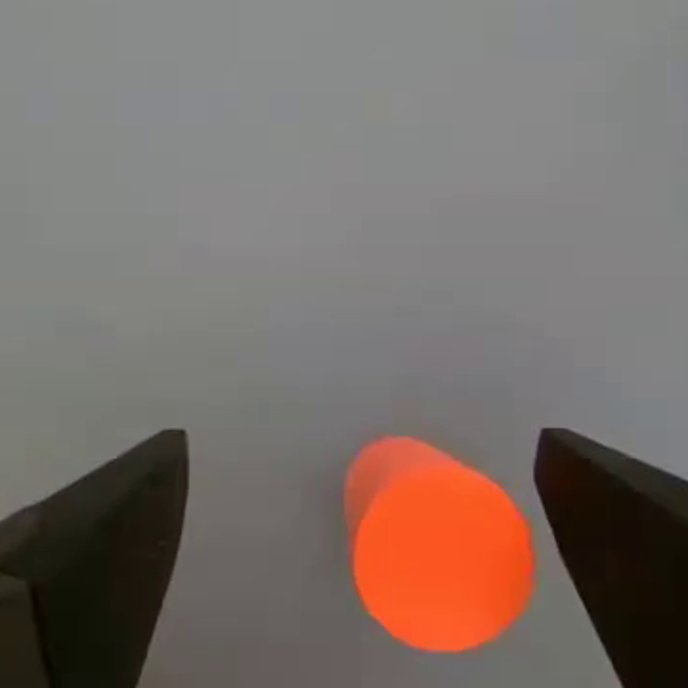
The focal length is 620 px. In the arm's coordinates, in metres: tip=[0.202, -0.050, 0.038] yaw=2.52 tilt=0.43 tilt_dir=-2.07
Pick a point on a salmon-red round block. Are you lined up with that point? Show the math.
Salmon-red round block: pixel (440, 545)
Going straight down, the gripper lands at: (355, 433)
Offset right in the picture ~ 0.011 m
Offset up in the picture ~ -0.012 m
Picture right, in the arm's axes = (cos(yaw), sin(yaw)) = (cos(2.52), sin(2.52)) = (-0.813, 0.582)
Picture up, in the arm's axes = (-sin(yaw), cos(yaw)) = (-0.582, -0.813)
Move = offset right * picture right + offset up * picture up = 0.011 * (-0.813, 0.582) + (-0.012) * (-0.582, -0.813) = (-0.002, 0.016) m
New position = tip + move = (0.202, -0.050) + (-0.002, 0.016) = (0.200, -0.034) m
Distance to move = sqrt((-0.002)**2 + 0.016**2) = 0.016 m
Lined up (within 0.02 m)? 0.016 < 0.02, so yes
